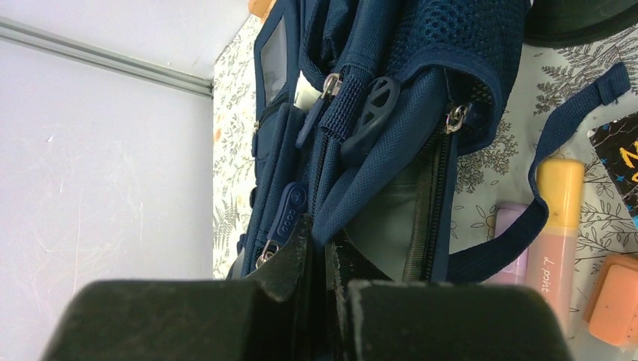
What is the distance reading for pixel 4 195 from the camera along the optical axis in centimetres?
53.5

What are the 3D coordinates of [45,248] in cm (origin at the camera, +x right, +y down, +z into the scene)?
(-47.4, 11.0, 55.1)

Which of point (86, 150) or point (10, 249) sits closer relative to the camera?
point (10, 249)

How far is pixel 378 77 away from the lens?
115 mm

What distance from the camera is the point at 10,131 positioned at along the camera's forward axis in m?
0.561

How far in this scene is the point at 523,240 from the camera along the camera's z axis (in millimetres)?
191

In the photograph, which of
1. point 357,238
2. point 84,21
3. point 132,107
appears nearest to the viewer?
point 357,238

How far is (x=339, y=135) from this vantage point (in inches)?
4.61

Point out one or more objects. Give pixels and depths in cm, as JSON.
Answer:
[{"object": "bag", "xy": [375, 143], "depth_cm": 11.2}, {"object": "peach pen", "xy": [553, 247], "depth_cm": 19.0}]

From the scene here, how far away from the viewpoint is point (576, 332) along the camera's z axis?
185mm

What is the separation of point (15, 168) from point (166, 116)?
0.943 feet

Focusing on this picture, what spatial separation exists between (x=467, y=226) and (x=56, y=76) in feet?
2.529

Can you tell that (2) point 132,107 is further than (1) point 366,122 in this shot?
Yes

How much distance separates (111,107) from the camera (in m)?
0.674

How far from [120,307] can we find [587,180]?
0.799 feet

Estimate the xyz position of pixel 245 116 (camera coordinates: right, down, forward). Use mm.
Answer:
(-138, -122, 586)

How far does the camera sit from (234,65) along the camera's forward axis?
0.657 meters

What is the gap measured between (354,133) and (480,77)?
4.5 cm
